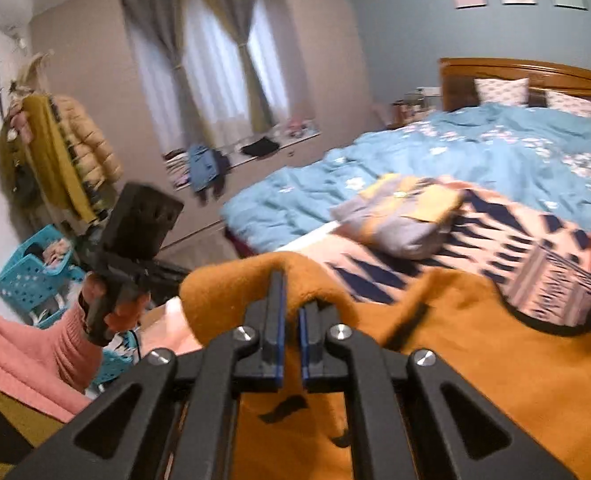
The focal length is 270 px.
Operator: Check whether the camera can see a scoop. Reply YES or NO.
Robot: NO.
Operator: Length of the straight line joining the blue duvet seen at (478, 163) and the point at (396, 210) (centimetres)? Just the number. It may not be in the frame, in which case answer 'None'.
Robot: 63.7
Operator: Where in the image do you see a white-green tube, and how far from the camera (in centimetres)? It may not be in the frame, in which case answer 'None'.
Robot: None
